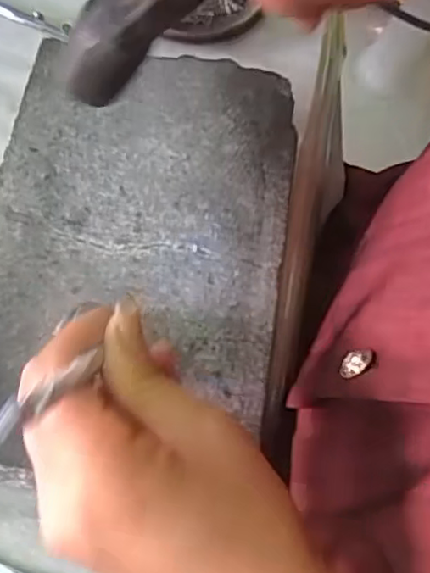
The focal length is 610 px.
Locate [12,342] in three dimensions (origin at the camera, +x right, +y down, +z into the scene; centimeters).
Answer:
(-9.4, 2.6, 26.8)

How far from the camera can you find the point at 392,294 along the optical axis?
0.248 meters

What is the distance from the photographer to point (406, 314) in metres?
0.241

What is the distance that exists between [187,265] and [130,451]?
14.2cm

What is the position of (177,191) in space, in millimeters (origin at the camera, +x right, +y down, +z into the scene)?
(-21, -50, 318)

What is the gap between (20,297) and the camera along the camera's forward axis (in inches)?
10.85

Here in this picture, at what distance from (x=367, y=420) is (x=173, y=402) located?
83mm

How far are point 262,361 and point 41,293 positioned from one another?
110 millimetres

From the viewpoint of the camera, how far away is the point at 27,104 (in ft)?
1.031

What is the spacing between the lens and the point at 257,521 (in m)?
0.183

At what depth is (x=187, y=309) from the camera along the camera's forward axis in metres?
0.297

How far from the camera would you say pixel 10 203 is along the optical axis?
0.955 feet

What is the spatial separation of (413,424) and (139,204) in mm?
162

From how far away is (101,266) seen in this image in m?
0.293

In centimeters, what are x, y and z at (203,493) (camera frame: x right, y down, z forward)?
(-0.4, 6.0, 17.8)

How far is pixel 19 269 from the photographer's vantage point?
0.918 ft
